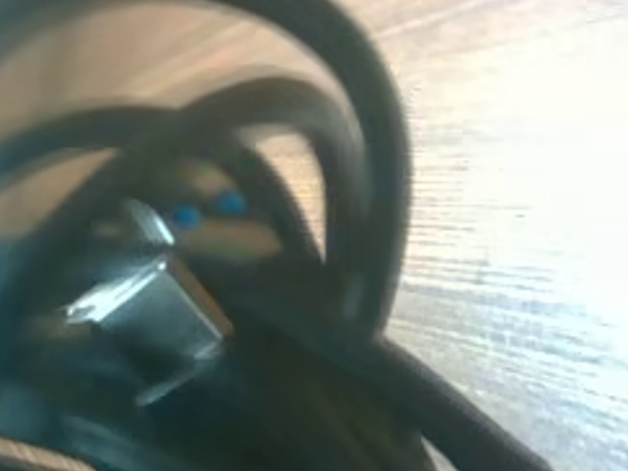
- point <314, 449> → the coil at <122, 337> length: 21mm
- distance from camera to point <208, 14>: 551mm
- farther object (the coil at <122, 337> | point <593, 37>): point <593, 37>
